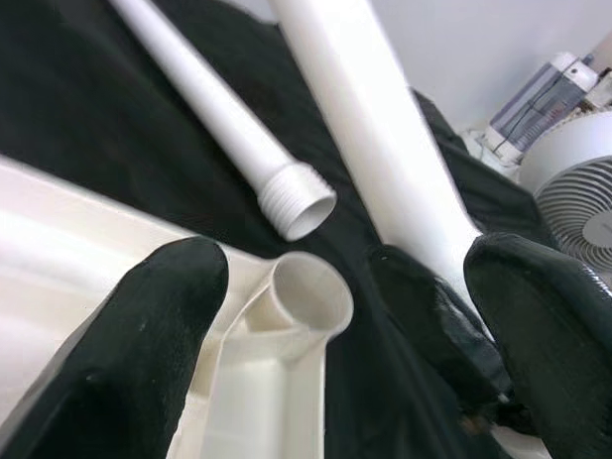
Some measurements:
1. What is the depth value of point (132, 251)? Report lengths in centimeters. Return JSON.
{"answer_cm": 20.2}
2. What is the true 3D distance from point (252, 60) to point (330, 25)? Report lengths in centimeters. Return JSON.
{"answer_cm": 28.9}
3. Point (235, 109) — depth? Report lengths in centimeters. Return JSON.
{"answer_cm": 30.2}
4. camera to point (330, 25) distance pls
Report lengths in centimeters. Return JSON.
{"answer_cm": 16.4}
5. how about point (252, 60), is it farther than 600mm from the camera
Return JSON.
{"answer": false}
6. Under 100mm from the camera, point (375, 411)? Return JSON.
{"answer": false}
